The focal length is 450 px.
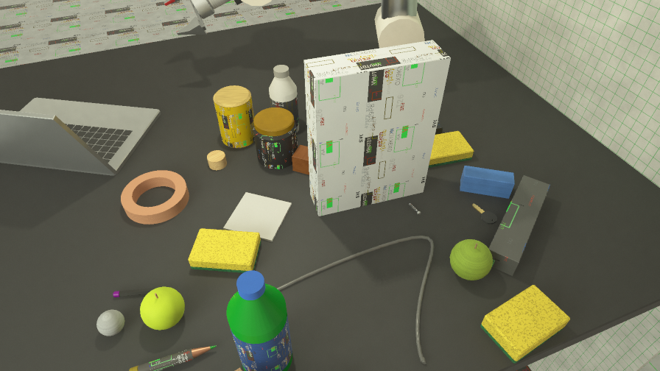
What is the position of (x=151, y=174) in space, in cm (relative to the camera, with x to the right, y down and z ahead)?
(-33.6, -2.0, 84.3)

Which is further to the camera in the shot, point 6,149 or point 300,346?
point 6,149

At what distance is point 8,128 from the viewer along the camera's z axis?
0.748 m

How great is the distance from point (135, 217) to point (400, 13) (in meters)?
0.652

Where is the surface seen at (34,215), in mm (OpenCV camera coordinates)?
(-529, 54, 804)

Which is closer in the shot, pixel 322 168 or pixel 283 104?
pixel 322 168

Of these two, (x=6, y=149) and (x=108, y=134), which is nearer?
(x=6, y=149)

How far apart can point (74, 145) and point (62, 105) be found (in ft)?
1.073

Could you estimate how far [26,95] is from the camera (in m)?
1.078

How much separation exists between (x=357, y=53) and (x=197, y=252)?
1.298ft

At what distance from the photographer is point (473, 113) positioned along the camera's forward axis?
3.350ft

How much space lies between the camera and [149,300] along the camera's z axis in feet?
2.031

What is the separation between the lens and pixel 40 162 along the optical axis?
0.868m

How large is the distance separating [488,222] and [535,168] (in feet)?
0.629

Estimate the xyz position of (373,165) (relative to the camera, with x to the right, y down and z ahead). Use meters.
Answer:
(0.072, -0.034, 0.751)

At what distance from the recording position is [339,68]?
24.60 inches

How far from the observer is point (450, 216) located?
2.626ft

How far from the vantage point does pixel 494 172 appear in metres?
0.822

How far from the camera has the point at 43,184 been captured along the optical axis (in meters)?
0.860

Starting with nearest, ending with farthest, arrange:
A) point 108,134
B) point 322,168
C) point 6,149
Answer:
point 322,168 < point 6,149 < point 108,134

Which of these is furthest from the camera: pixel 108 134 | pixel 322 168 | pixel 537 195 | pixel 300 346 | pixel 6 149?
pixel 108 134

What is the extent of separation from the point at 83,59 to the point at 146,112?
362 millimetres

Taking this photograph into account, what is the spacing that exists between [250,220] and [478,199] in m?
0.419
